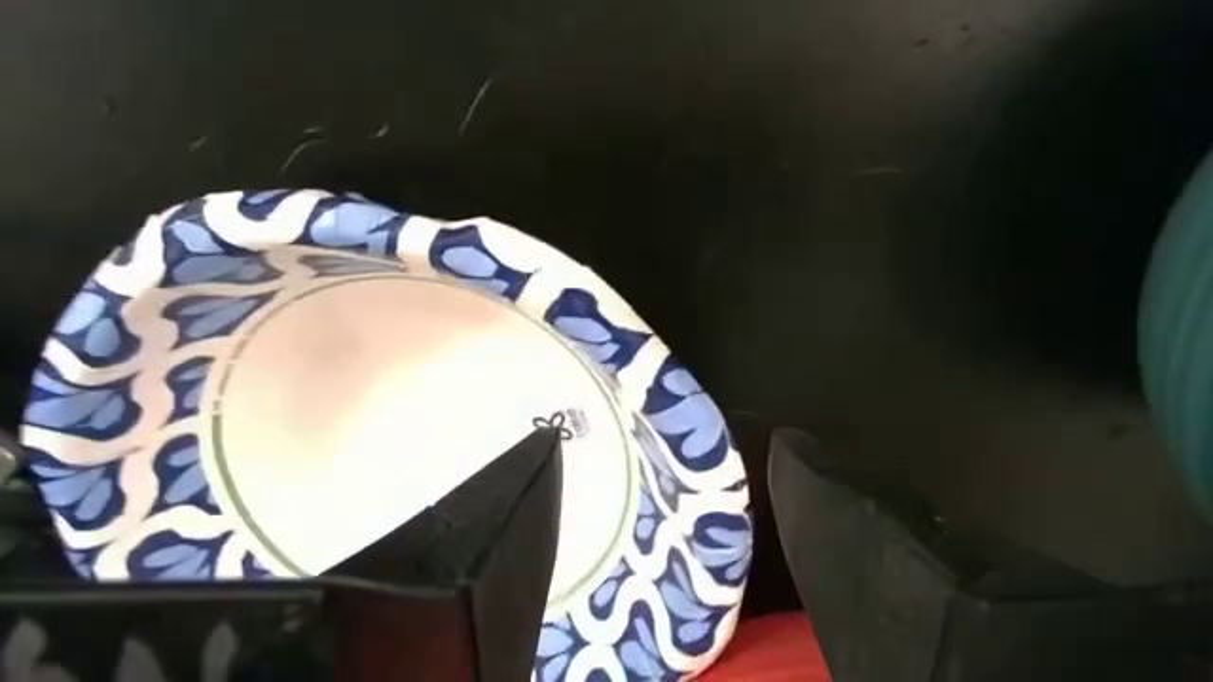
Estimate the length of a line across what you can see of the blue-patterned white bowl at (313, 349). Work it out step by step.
Actual size ≈ 16.2 cm
Edge pixels: (47, 343), (747, 504)
Size in the image = √((747 - 47)² + (504 - 343)²) = 718 px
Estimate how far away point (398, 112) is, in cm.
15.4
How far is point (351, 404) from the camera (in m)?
0.180
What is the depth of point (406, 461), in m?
0.186
